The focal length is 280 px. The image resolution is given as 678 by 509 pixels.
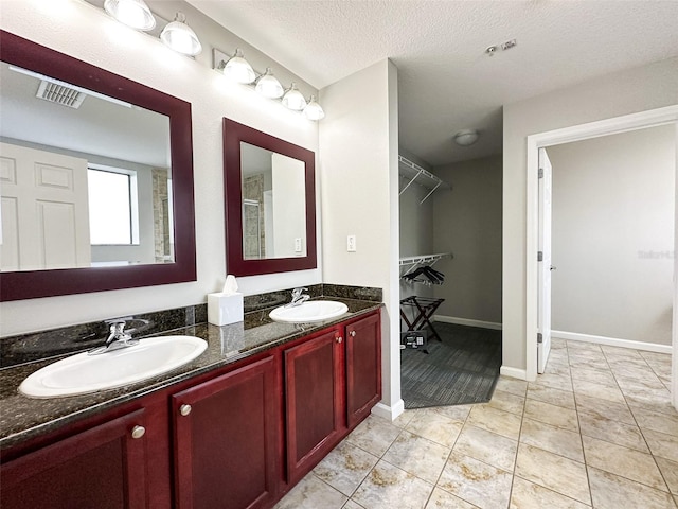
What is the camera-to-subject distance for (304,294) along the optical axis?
208 centimetres

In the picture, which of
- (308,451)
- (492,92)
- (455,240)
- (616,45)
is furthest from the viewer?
(455,240)

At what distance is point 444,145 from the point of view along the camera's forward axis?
3645mm

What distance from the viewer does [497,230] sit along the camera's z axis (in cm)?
400

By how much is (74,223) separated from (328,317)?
1.20 m

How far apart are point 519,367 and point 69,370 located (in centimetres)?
308

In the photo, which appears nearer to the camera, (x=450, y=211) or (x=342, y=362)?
(x=342, y=362)

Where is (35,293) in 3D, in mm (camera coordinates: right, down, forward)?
(-1112, 142, 1039)

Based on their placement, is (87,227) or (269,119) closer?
(87,227)

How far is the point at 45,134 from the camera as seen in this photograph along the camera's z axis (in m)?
1.08

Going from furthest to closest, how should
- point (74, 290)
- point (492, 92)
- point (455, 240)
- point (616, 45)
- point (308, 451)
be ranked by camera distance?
point (455, 240) > point (492, 92) > point (616, 45) > point (308, 451) > point (74, 290)

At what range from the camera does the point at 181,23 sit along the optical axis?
4.25 feet

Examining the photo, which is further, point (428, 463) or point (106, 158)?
point (428, 463)

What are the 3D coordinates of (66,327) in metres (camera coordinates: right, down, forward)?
(-1.05, 0.28, 1.09)

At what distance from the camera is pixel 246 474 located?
44.6 inches

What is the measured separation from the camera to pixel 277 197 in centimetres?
198

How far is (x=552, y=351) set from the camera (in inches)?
125

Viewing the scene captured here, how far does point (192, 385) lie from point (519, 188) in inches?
110

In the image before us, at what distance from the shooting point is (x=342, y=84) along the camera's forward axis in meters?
2.15

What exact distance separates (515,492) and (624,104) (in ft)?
8.75

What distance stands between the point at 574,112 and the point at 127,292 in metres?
3.28

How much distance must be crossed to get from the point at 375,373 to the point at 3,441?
5.56 feet

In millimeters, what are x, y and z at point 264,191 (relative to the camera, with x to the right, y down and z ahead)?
(-498, -420, 1890)
